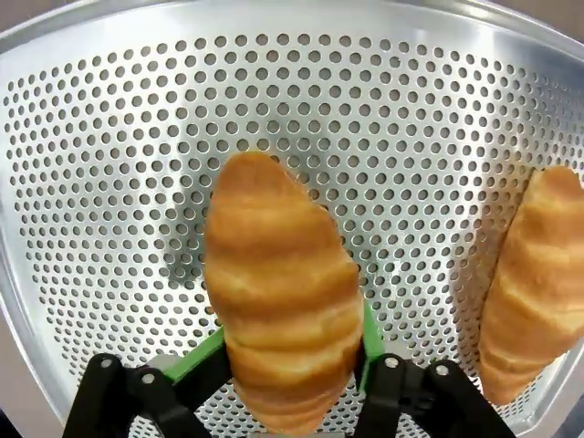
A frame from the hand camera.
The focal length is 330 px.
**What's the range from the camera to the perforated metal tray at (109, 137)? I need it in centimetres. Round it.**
Depth: 12 cm.

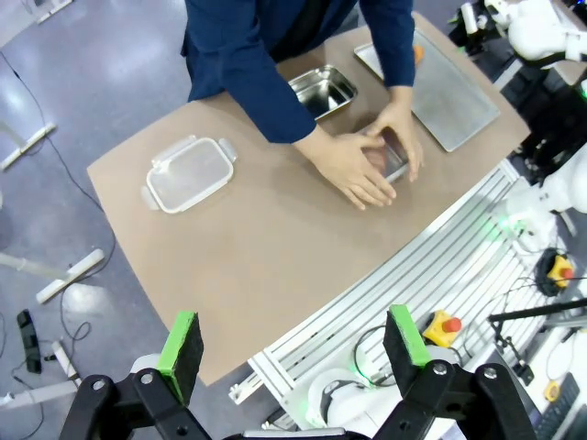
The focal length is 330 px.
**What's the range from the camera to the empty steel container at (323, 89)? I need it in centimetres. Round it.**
Depth: 83 cm.

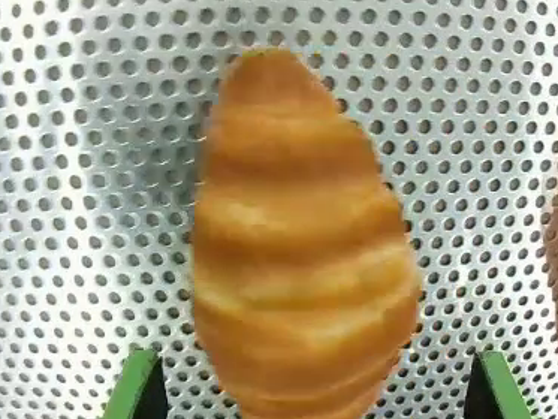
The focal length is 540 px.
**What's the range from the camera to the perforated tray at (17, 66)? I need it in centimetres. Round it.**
Depth: 15 cm.

